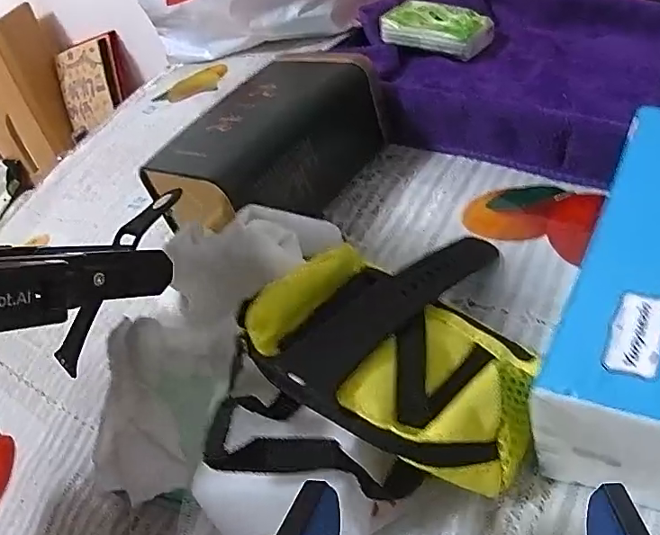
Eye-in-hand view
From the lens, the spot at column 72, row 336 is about 22.9 cm away.
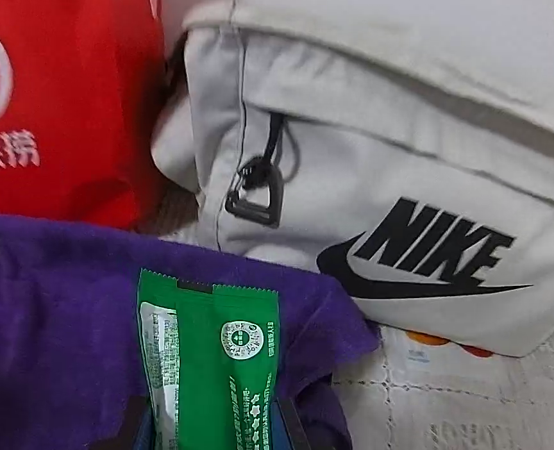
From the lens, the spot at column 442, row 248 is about 21.4 cm away.
